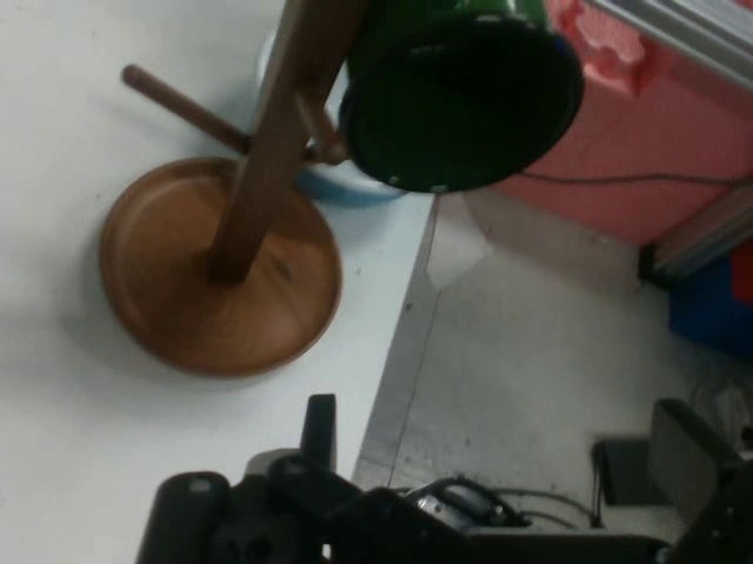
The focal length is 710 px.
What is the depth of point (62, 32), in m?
0.500
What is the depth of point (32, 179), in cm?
44.5
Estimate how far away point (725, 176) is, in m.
1.132
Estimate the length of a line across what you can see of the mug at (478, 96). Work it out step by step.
Physical span ≈ 8.6 cm
Edge pixels: (345, 96), (581, 96)
Apparent span = 581 − 345 = 236 px
